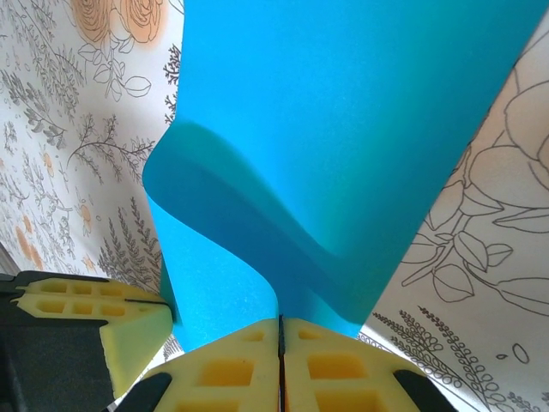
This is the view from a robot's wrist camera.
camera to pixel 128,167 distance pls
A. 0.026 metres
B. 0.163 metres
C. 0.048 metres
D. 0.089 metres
B
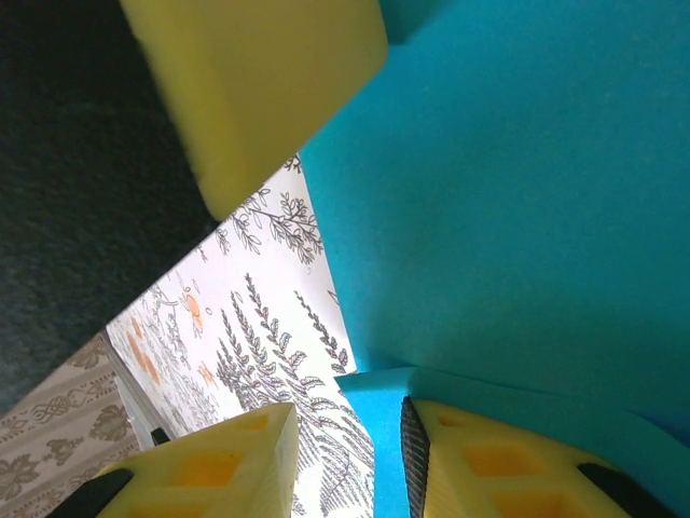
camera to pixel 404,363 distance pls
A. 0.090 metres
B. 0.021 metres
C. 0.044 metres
A
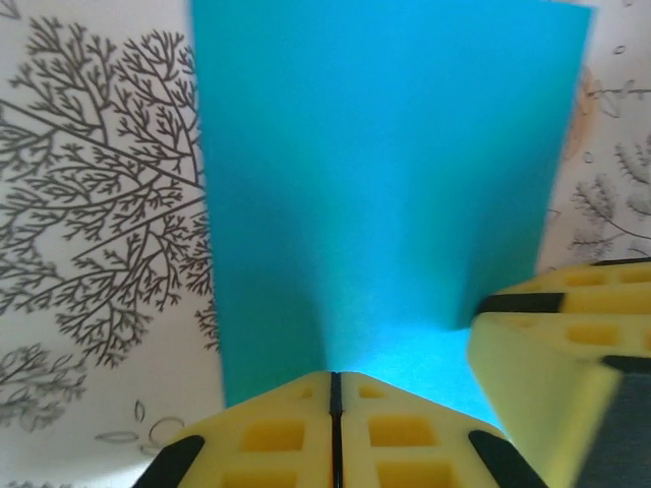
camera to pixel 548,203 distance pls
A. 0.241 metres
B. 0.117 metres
B
